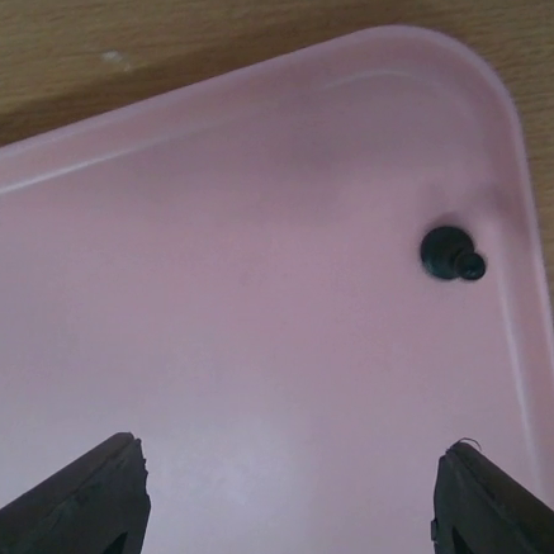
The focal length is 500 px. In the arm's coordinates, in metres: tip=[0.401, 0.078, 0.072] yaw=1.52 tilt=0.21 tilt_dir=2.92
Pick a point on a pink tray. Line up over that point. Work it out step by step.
Pink tray: at (184, 268)
Where the gripper would land: (290, 356)
Error right in the picture ≈ -0.031 m
Error up in the picture ≈ 0.027 m
Picture right, in the arm's axes = (cos(yaw), sin(yaw)) = (cos(1.52), sin(1.52)) = (0.051, 0.999)
Picture up, in the arm's axes = (-sin(yaw), cos(yaw)) = (-0.999, 0.051)
Move = error right × picture right + error up × picture up = -0.031 × (0.051, 0.999) + 0.027 × (-0.999, 0.051) = (-0.029, -0.030) m
Target = tip + move = (0.401, 0.078) + (-0.029, -0.030) = (0.372, 0.048) m
Distance to move = √((-0.029)² + (-0.030)²) = 0.042 m
Lined up before the move (within 0.02 m)? 0.042 ≥ 0.02, so no
